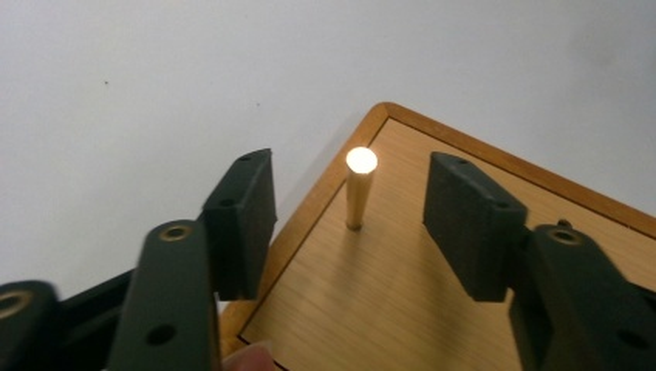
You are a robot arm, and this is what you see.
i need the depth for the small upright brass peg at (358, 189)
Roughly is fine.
Roughly 10cm from the viewpoint.
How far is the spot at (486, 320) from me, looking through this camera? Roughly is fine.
Close to 10cm.
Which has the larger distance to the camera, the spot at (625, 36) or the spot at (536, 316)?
Probably the spot at (625, 36).
